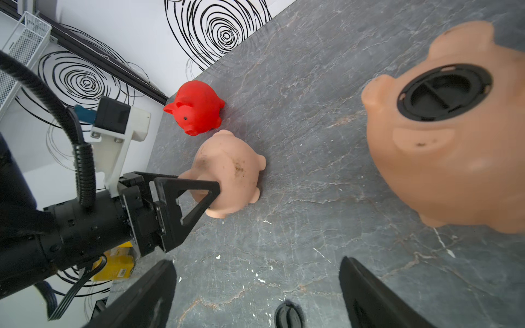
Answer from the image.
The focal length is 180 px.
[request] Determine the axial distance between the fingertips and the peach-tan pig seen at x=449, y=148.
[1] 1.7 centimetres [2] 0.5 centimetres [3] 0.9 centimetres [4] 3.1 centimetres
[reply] 4
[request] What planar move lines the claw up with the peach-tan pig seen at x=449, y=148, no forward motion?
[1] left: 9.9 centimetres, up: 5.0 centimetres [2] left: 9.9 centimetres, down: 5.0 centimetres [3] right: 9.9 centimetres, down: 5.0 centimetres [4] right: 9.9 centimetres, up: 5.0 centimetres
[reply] 4
